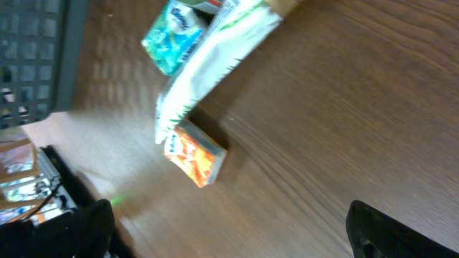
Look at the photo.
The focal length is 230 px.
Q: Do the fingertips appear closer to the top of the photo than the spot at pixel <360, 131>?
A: No.
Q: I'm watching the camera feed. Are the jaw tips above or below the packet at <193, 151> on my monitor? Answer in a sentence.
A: The jaw tips appear below the packet at <193, 151> in the frame.
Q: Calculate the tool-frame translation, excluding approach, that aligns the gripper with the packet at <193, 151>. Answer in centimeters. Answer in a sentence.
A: Shift 3.9 cm left and 6.2 cm down.
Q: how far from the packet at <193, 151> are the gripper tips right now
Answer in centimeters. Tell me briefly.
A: Distance from the fingertips to the packet at <193, 151>: 17.2 cm.
